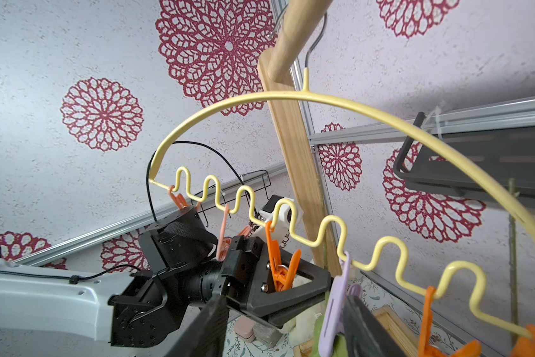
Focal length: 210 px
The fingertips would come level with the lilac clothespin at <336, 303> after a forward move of 3.7 cm.
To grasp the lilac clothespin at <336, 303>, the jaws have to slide right.
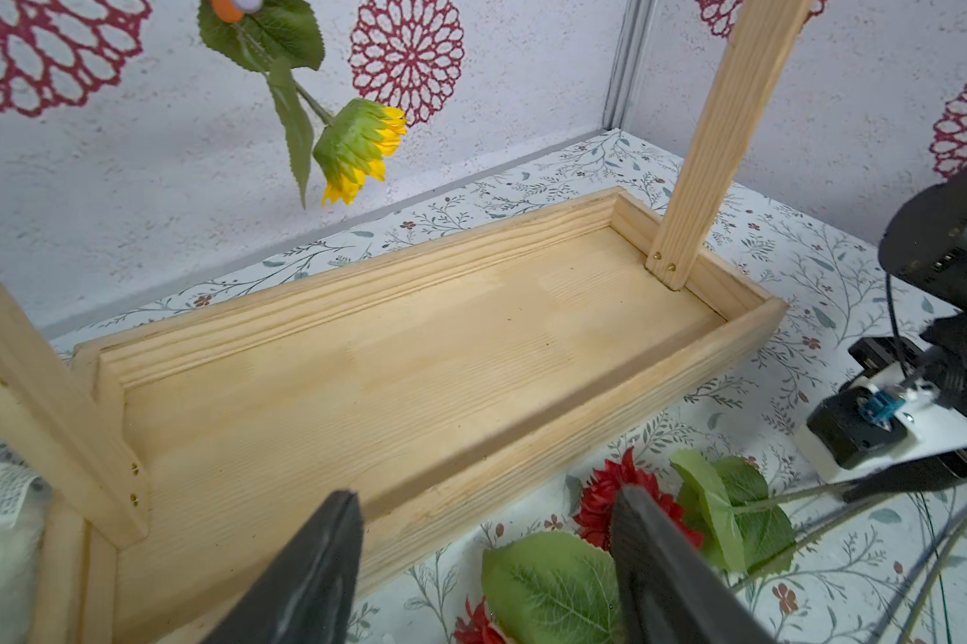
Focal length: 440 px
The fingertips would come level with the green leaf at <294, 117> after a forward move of 23.0 cm.
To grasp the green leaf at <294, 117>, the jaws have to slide left.
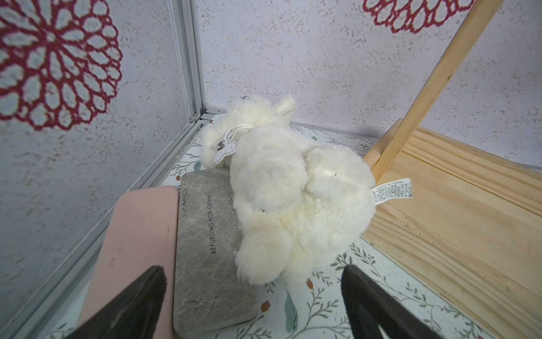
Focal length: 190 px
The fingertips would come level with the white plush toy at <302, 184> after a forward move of 5.5 cm.
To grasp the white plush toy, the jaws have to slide right.
